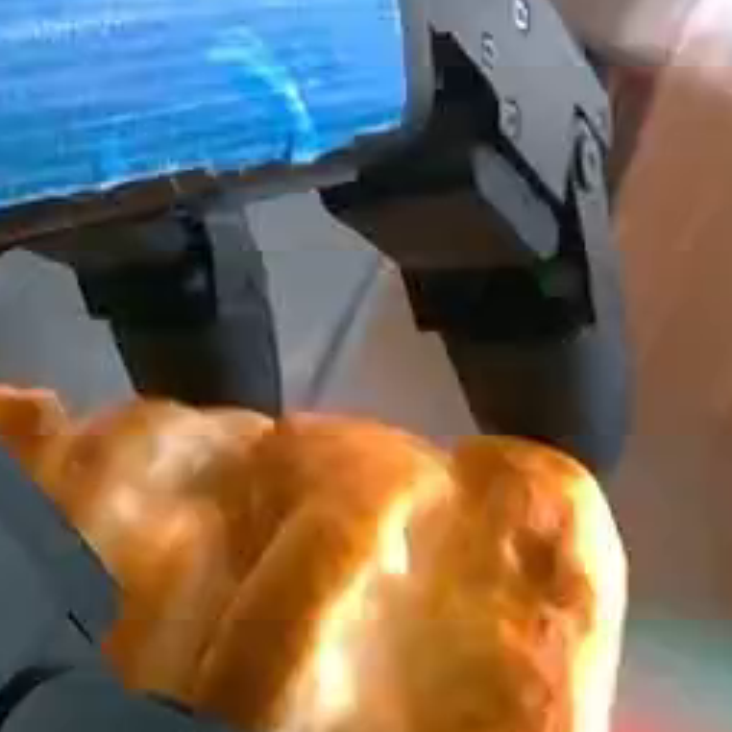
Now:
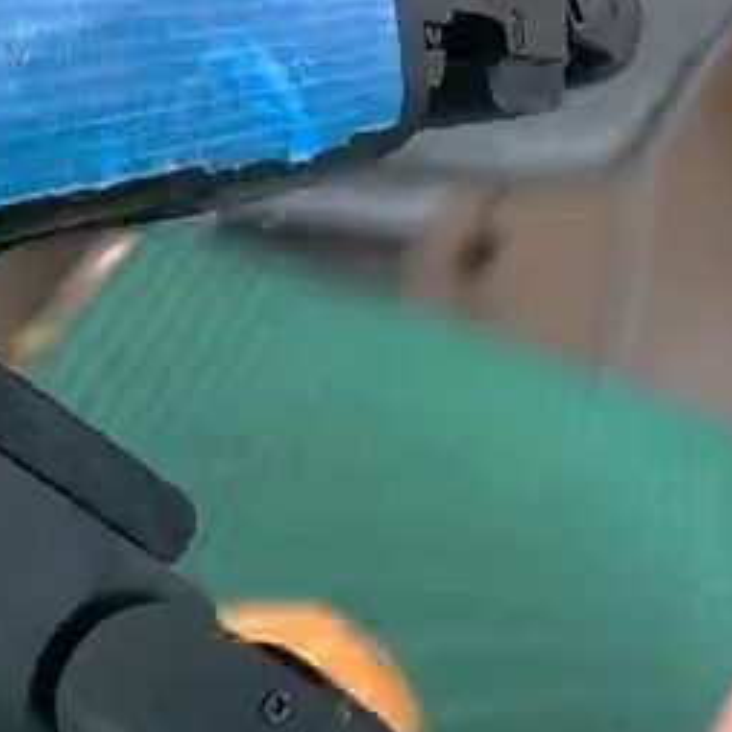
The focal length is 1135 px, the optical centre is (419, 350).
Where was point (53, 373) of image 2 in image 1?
out of view
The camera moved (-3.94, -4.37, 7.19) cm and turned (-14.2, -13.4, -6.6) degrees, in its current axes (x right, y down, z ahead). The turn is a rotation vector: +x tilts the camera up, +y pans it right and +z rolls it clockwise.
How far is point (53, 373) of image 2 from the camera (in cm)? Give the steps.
Same point in image 1: out of view, so can't triangulate
Estimated depth ≈ 39.7 cm
